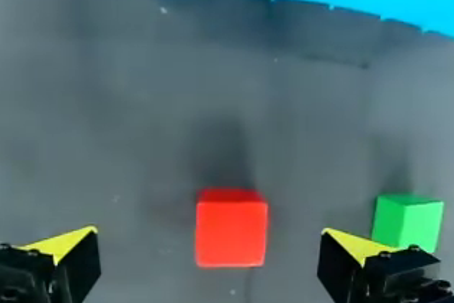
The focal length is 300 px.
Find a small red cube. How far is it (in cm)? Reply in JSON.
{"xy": [229, 214], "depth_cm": 12.2}
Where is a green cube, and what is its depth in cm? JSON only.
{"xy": [408, 221], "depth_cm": 12.3}
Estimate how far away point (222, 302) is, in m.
0.149
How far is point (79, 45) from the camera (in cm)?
15.2
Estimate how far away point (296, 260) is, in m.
0.150
